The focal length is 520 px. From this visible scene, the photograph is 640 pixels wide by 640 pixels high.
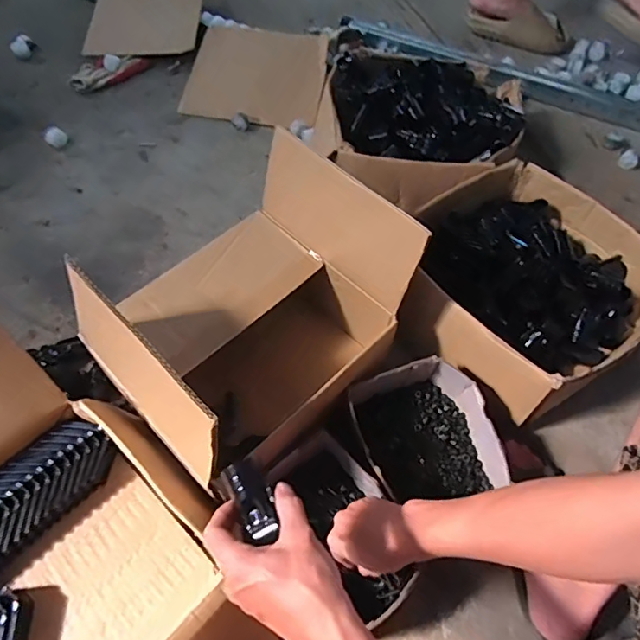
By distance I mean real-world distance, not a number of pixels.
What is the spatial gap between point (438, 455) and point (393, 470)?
6.5cm

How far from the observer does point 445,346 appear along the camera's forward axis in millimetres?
734

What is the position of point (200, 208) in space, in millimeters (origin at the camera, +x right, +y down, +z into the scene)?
(-219, -204, 955)

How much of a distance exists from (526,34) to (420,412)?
1005 millimetres

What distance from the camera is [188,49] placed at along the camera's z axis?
116.1cm

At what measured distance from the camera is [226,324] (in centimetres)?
68.3

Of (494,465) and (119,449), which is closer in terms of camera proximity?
(119,449)

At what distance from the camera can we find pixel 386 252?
0.634m

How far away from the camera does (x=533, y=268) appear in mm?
765

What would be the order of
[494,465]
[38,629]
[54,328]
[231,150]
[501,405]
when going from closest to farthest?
[38,629] < [494,465] < [501,405] < [54,328] < [231,150]

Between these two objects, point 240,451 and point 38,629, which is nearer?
point 38,629

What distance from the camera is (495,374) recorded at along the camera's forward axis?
0.708 metres

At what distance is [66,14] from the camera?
1.272m

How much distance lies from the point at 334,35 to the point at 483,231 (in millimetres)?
636

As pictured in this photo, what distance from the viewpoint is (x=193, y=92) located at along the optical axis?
1112mm

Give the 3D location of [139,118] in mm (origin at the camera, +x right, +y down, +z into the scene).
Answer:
(-381, -427, 1103)

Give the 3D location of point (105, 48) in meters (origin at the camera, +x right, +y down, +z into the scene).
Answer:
(-0.495, -0.625, 1.202)

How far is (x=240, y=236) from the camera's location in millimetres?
757

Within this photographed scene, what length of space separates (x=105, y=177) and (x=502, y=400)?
81.7 cm

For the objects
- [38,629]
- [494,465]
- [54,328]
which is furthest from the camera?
[54,328]

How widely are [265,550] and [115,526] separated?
0.284 m

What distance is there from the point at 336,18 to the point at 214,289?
0.931 meters

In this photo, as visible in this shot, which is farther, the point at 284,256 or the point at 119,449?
the point at 284,256
